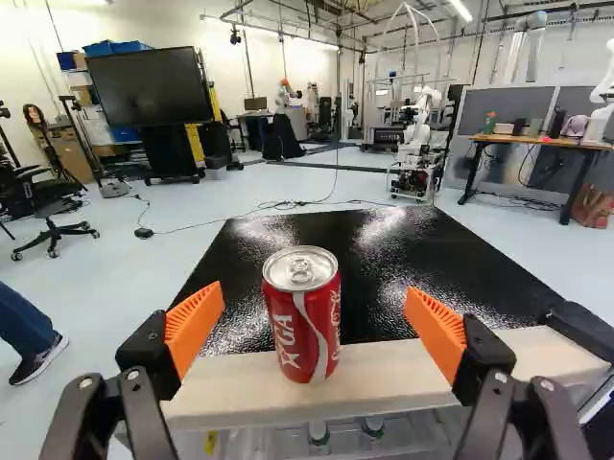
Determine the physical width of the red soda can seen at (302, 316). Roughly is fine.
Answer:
5 centimeters
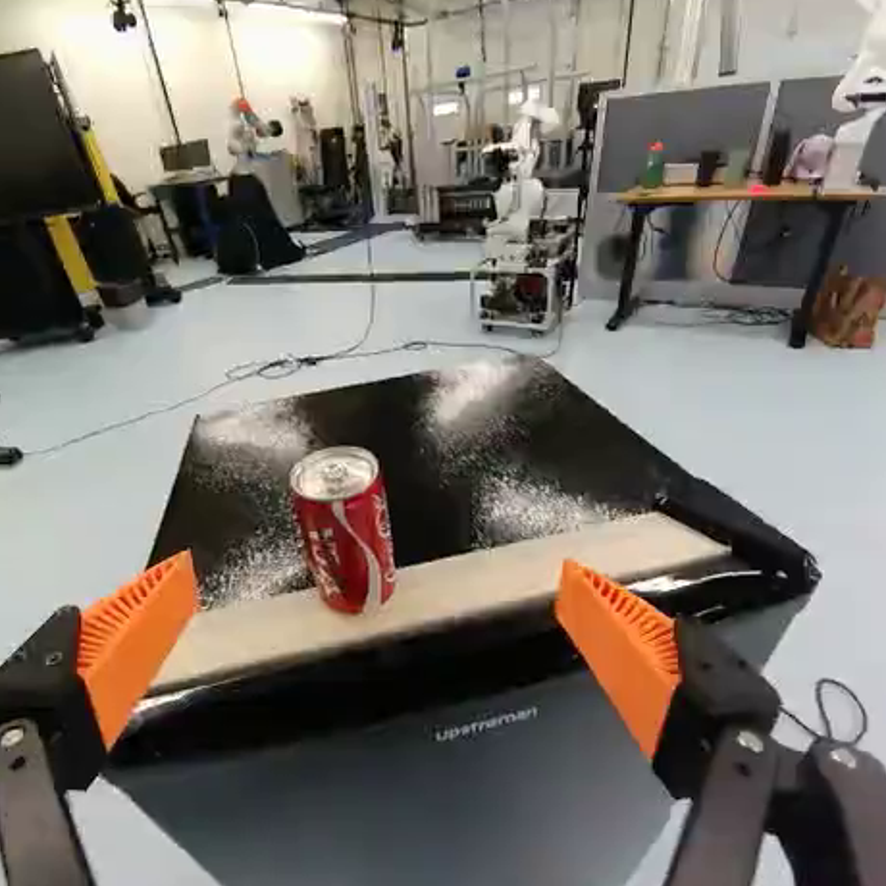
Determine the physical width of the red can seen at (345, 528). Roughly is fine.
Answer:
5 centimeters
